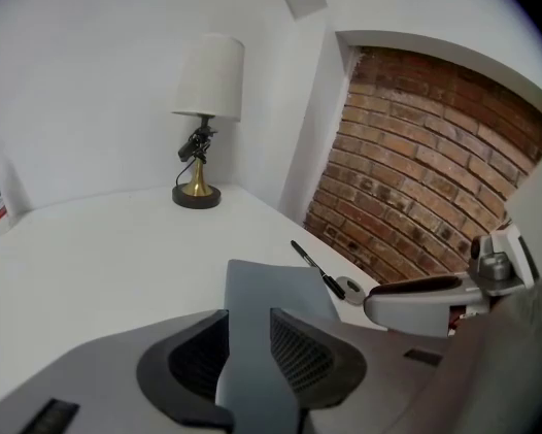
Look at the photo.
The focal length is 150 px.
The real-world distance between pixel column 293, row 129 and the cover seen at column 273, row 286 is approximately 49.7 centimeters.
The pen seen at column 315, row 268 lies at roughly 26.5 centimeters from the camera.
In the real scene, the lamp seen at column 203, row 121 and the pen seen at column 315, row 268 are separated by 38.9 centimeters, point to point.
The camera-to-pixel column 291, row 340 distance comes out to 7.1 centimeters.
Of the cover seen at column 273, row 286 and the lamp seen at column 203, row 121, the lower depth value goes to the cover.
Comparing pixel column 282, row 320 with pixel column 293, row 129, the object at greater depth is pixel column 293, row 129.
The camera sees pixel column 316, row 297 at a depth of 20.8 centimeters.
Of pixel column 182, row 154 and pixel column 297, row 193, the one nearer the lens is pixel column 182, row 154.
